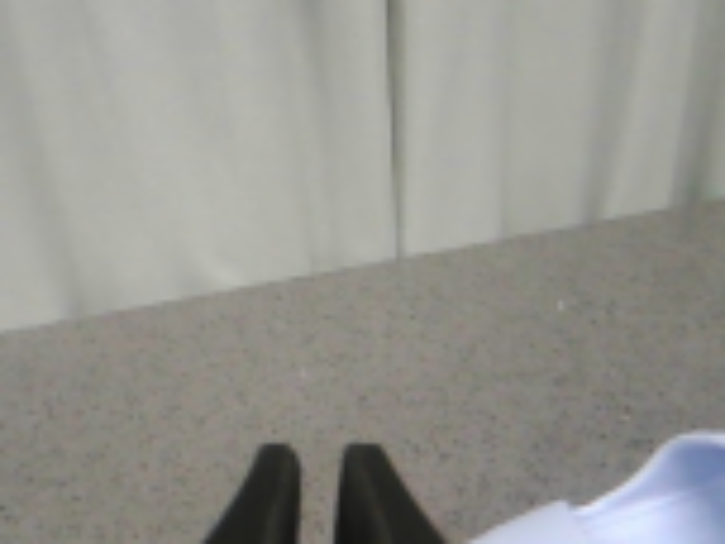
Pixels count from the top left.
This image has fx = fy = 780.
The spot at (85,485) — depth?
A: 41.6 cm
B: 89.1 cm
A
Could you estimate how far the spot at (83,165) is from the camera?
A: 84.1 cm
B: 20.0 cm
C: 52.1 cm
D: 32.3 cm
C
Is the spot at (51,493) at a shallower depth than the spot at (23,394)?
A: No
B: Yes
B
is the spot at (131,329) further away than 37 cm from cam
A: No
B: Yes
B
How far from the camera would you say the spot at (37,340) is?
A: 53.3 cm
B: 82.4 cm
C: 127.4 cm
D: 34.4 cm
A
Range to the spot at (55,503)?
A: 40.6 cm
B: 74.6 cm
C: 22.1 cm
A
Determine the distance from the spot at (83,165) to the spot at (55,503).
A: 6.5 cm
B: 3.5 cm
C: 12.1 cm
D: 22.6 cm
D
